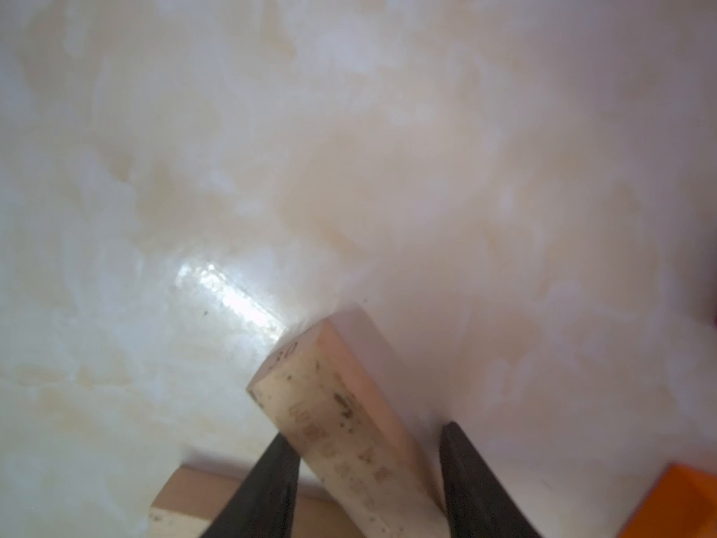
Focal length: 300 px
In the eye-in-hand camera, the up/down gap between the gripper's aim and the plain engraved wooden block at [313, 389] is 0.030 meters up.
Measured against the claw, the orange block at [696, 505] lies right.
Lining my fingers up with the plain engraved wooden block at [313, 389] takes a sideways move of 0.013 meters left.
Judging by eye, the plain engraved wooden block at [313, 389] is 0.074 meters from the camera.
Viewed through the wrist-mounted camera, the orange block at [696, 505] is displaced vertically from the gripper's boresight by 0.005 meters down.
